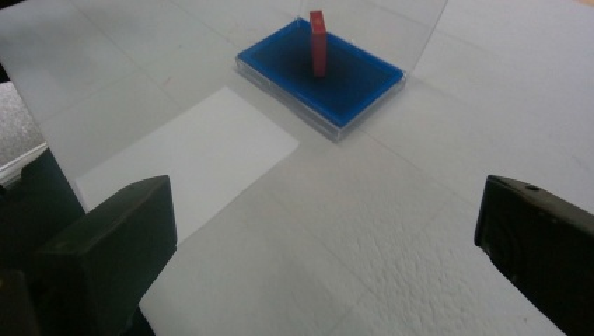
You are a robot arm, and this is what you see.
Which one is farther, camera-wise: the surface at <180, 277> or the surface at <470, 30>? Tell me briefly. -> Probably the surface at <470, 30>.
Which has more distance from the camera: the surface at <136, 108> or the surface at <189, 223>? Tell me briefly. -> Looks like the surface at <136, 108>.
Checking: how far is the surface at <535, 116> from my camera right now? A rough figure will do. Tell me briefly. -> Roughly 0.25 m.
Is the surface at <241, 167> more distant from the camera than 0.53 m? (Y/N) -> N
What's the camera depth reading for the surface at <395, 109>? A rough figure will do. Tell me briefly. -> Approximately 0.26 m.
